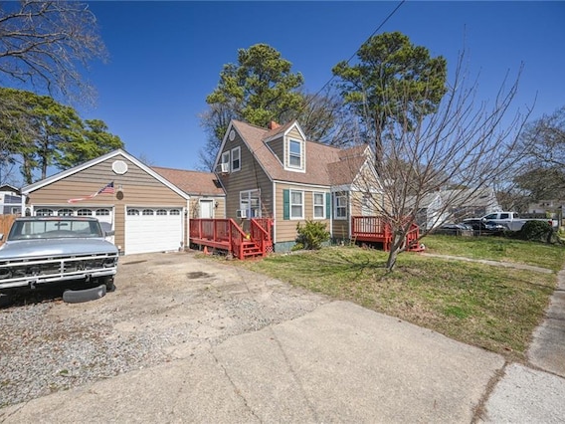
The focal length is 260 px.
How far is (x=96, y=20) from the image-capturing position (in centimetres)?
909

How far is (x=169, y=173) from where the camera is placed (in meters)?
14.5

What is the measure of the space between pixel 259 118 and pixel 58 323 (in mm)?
18798

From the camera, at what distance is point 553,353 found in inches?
135

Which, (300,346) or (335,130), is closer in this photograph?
(300,346)

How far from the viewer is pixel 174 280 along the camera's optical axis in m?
6.81

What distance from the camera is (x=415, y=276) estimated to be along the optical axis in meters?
7.06

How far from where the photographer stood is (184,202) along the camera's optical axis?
12.6 m

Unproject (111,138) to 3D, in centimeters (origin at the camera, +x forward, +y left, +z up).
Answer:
(2705, 1823, 781)

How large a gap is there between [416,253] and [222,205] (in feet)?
33.4

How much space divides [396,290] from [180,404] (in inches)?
198

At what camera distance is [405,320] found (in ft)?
14.2

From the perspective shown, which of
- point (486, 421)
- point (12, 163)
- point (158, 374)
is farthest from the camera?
point (12, 163)

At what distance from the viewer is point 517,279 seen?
7.16m

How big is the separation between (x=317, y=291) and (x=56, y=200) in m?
10.1

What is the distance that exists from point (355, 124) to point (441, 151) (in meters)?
2.19

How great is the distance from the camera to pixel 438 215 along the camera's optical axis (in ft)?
20.5

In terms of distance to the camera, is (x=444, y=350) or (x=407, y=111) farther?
(x=407, y=111)

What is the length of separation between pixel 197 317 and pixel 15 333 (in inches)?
102

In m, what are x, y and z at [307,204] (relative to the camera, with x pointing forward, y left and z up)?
(13.36, -1.27, 0.39)

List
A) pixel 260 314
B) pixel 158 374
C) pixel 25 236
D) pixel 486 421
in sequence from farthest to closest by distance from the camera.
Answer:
pixel 25 236 > pixel 260 314 > pixel 158 374 > pixel 486 421

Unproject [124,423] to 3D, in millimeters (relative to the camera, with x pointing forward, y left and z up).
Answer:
(2088, 1297, -1733)

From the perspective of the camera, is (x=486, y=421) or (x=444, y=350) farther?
(x=444, y=350)
